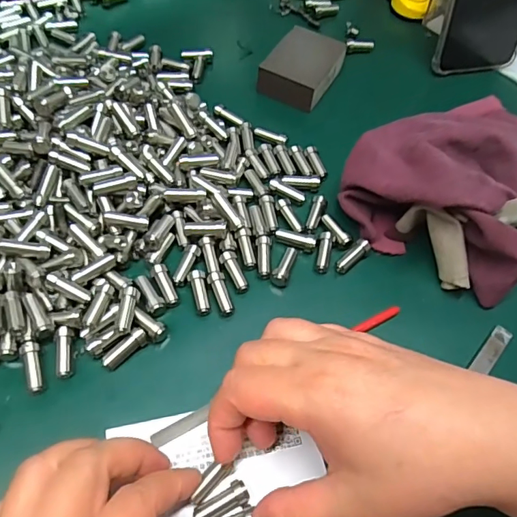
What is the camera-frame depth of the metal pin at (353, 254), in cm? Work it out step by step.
Edge pixels: (337, 272), (368, 241)
Physical size parallel to the image plane ≈ 2.8 cm
Size in the image = √((368 - 337)² + (272 - 241)²) = 44 px
Focal length ≈ 480 px
Distance = focal length · physical size / size in the image = 480 · 2.8 / 44 = 30.5 cm
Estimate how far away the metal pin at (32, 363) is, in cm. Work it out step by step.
Edge pixels: (28, 340), (33, 393)
Physical size parallel to the image plane ≈ 2.8 cm
Size in the image = √((33 - 28)² + (393 - 340)²) = 53 px
Distance = focal length · physical size / size in the image = 480 · 2.8 / 53 = 25.4 cm
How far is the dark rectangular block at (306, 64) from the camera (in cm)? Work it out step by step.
Edge pixels: (315, 31), (285, 104)
Physical size parallel to the image plane ≈ 6.5 cm
Size in the image = √((315 - 285)² + (104 - 31)²) = 79 px
Distance = focal length · physical size / size in the image = 480 · 6.5 / 79 = 39.5 cm
